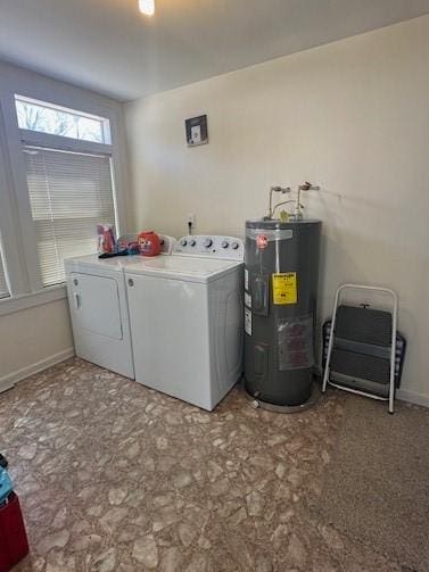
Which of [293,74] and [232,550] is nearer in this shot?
[232,550]

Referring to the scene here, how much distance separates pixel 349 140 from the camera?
1.97 meters

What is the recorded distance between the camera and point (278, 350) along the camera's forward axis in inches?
79.3

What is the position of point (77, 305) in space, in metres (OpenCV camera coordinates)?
(-1.23, 0.17, 2.68)

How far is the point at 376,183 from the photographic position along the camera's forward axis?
195cm

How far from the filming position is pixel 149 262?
95.4 inches

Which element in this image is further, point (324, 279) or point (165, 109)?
point (165, 109)

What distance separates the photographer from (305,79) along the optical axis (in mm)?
2038

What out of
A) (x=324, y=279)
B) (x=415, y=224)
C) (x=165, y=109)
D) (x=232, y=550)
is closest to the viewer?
(x=232, y=550)

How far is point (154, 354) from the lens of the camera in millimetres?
2261

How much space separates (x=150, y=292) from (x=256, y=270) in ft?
2.53

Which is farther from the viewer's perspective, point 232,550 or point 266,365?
point 266,365

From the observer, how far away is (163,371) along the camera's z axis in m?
2.26

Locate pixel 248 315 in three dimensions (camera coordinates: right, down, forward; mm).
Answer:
(246, 203, 2090)

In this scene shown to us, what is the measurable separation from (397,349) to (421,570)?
1.17 meters

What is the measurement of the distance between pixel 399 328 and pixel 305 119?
1.66 meters

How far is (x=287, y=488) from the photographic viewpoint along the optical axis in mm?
1546

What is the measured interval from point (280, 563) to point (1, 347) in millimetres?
2382

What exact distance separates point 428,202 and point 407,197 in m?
0.12

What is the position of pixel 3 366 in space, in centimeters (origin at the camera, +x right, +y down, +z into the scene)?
(-171, 65, 244)

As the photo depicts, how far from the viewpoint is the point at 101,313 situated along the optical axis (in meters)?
2.50

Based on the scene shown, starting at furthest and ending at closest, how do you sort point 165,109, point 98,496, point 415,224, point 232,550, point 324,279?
point 165,109 > point 324,279 > point 415,224 > point 98,496 > point 232,550

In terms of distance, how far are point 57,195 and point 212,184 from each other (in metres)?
1.42
